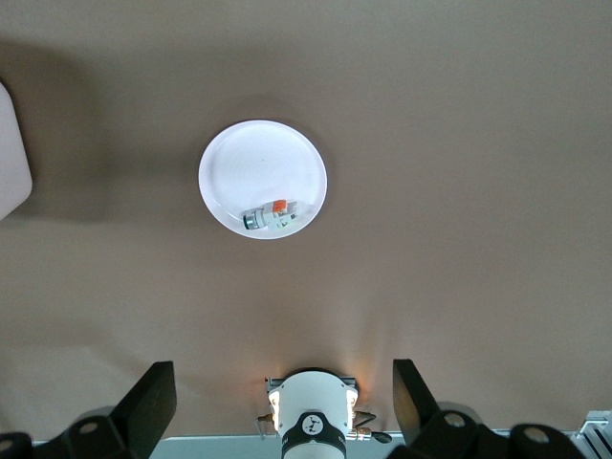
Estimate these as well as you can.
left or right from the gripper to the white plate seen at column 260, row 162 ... Left
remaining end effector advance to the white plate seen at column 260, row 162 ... 38.3 centimeters
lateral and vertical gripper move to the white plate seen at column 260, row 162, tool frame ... 5.4 centimeters to the left, then 11.5 centimeters up
